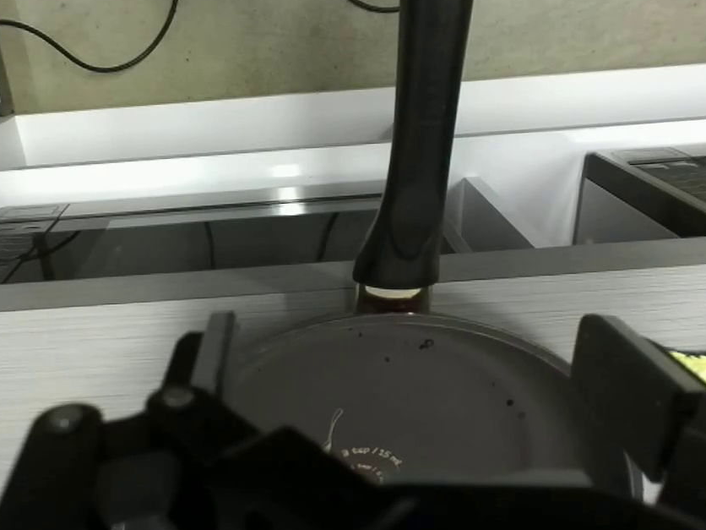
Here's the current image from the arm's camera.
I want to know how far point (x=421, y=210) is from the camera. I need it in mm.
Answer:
291 millimetres
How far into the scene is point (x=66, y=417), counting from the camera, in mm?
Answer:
101 millimetres
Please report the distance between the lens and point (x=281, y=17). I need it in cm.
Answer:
114.4 centimetres
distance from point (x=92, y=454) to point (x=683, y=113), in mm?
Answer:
1288 millimetres
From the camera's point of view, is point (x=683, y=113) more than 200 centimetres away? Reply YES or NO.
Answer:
NO
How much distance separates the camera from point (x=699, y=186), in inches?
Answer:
25.3 inches
